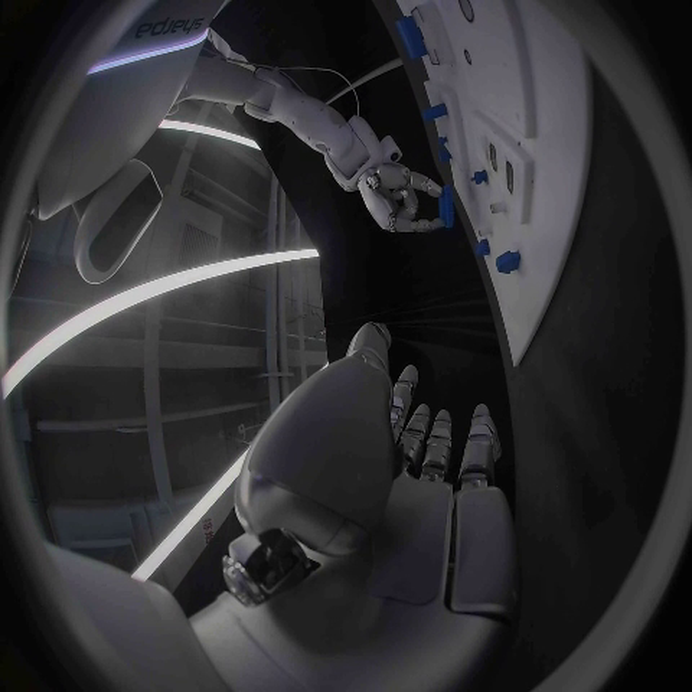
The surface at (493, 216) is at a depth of 0.6 feet.
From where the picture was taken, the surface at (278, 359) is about 7.3 feet away.
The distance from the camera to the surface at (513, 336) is 0.6 feet.
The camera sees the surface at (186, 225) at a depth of 6.0 feet.
